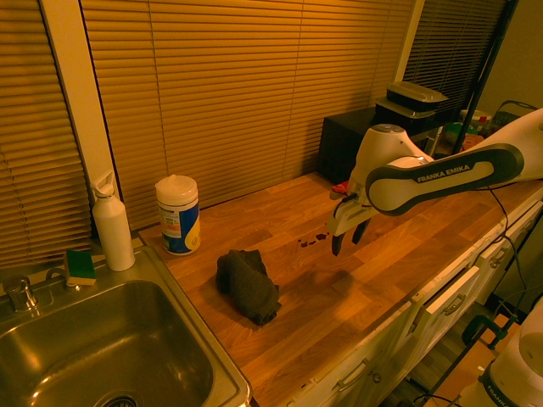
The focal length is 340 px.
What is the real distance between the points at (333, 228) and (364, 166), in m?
0.158
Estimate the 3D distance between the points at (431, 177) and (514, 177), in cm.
11.6
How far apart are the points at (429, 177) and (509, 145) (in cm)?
12.0
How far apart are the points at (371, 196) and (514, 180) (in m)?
0.226
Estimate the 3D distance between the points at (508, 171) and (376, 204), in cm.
21.6
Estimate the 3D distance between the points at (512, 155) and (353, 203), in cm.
33.4
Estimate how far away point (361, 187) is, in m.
0.763
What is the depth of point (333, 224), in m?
0.785
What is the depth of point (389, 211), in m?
0.641
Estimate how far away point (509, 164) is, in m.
0.508
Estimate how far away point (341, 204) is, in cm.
76.2
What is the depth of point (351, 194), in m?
0.791
